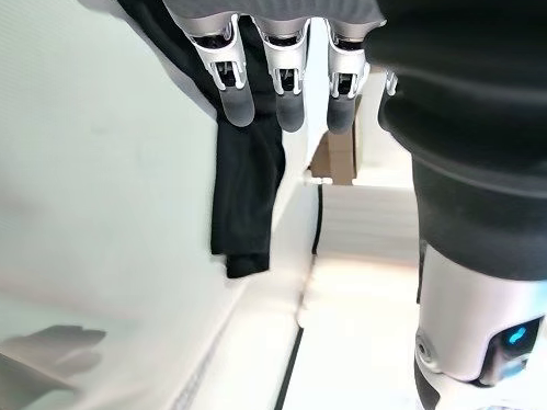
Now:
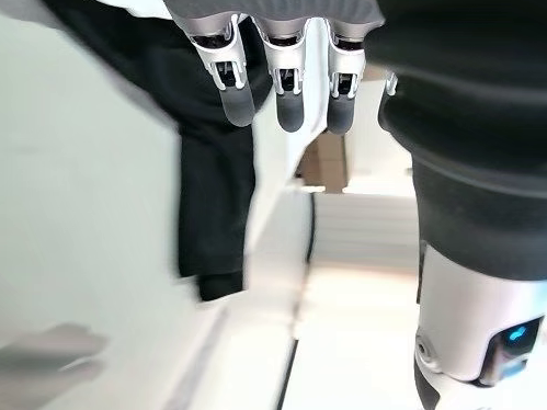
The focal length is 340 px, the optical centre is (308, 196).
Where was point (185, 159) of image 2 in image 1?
[222, 145]
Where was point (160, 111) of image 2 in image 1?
[204, 100]
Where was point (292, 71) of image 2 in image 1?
on the gripper
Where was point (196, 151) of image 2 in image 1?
[233, 138]
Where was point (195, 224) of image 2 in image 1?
[229, 206]
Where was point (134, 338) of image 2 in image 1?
[174, 308]
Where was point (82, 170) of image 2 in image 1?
[140, 152]
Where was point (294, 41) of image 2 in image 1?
on the gripper
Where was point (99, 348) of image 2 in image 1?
[145, 315]
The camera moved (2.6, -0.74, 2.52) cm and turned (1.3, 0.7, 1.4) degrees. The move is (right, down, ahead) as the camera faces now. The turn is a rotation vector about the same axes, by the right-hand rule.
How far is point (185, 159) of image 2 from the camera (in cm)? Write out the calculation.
Match in image 1: (222, 145)
Lens distortion: small
Corrected for the turn = (222, 145) rotated by (-1.3, -0.7, -1.4) degrees = (217, 155)
Shift in x = 217 - 185 = 32 px
Pixels from centre = 217 - 308 = -91 px
Depth = (focal length * move right - pixels from centre * move ahead) / shift = (340 * 2.6 - (-91) * 2.52) / 32 = (884 - (-229.32)) / 32 = 1113.32 / 32 = 34.8 cm
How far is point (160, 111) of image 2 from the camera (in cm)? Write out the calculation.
Match in image 1: (204, 100)
Lens distortion: small
Corrected for the turn = (204, 100) rotated by (-1.3, -0.7, -1.4) degrees = (198, 111)
Shift in x = 198 - 160 = 38 px
Pixels from centre = 198 - 308 = -110 px
Depth = (focal length * move right - pixels from centre * move ahead) / shift = (340 * 2.6 - (-110) * 2.52) / 38 = (884 - (-277.2)) / 38 = 1161.2 / 38 = 30.6 cm
